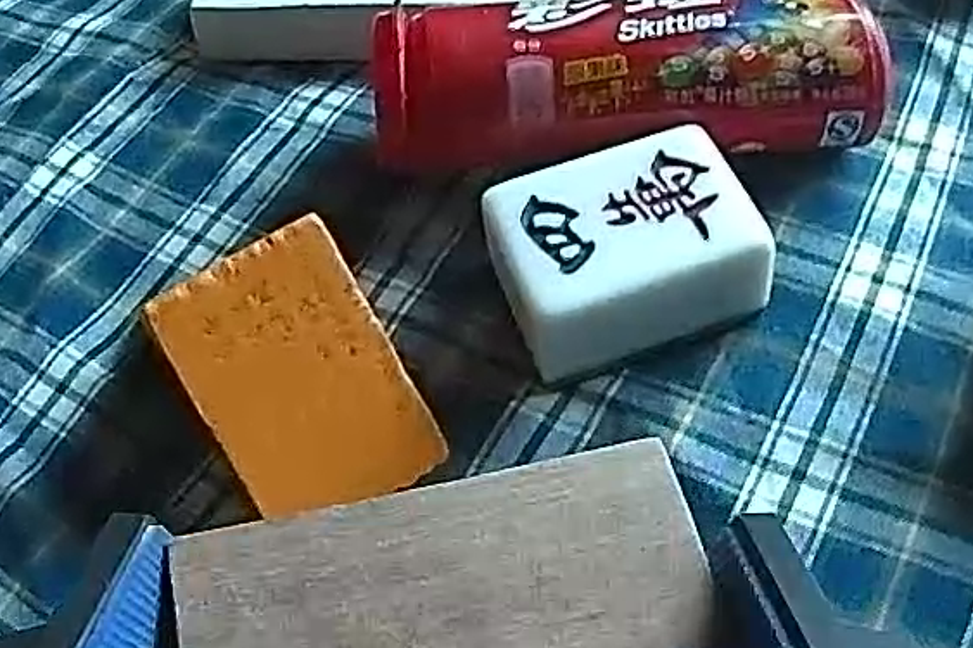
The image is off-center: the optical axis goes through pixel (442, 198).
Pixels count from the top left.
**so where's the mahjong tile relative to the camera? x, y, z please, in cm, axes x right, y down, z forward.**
(2.6, 0.2, 15.5)

